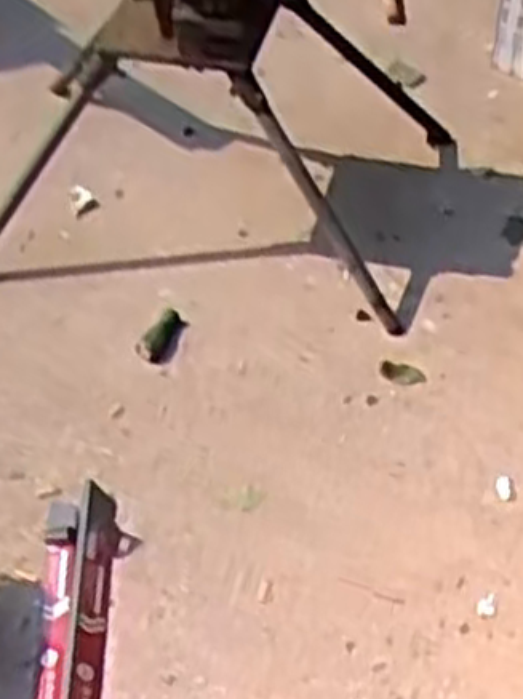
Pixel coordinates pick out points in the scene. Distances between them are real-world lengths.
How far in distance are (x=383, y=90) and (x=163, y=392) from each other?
0.634 m

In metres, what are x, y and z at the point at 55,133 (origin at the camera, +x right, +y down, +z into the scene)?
(-0.339, -0.353, 2.009)

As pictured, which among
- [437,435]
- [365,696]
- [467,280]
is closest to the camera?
[365,696]

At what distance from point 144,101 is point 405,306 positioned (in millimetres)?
575

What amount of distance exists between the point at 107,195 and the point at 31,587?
28.40 inches

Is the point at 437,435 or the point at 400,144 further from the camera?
the point at 400,144

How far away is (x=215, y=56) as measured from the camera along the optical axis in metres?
1.617

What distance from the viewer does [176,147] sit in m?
2.017

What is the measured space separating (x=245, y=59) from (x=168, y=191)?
38.2 centimetres

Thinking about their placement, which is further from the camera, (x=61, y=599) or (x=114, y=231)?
(x=114, y=231)

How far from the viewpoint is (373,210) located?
75.45 inches

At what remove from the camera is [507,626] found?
1.432m

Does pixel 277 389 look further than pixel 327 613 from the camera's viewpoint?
Yes

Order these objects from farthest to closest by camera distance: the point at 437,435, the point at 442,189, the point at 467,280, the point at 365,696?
the point at 442,189
the point at 467,280
the point at 437,435
the point at 365,696

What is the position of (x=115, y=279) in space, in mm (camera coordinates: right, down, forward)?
(-219, -104, 1811)

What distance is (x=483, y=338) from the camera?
1740 mm

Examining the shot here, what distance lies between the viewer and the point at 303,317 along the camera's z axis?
175.4 centimetres

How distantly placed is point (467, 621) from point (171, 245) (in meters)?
0.778

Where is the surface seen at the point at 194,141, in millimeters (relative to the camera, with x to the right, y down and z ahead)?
(-111, -345, 2027)

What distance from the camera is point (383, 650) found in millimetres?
1411

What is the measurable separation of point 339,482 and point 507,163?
0.731 m

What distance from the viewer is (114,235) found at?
1889 mm

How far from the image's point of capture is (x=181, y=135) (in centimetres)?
203.2
